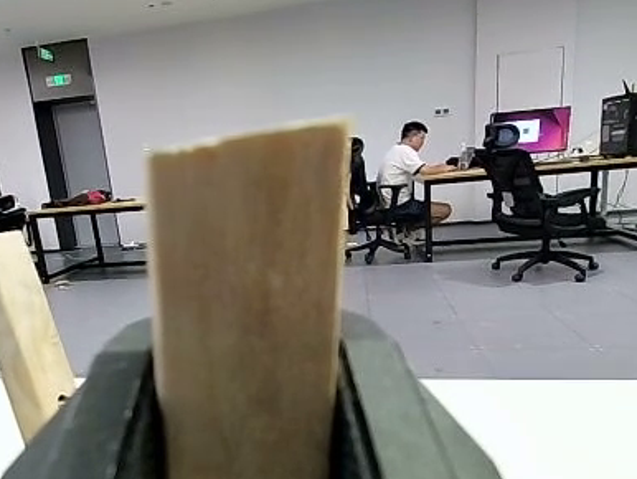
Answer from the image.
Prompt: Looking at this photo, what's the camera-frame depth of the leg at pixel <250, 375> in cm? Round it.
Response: About 7 cm

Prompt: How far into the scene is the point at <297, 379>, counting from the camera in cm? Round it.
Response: About 7 cm

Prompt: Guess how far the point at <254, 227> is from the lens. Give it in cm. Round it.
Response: About 6 cm

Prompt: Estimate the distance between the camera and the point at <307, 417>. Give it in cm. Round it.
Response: About 7 cm

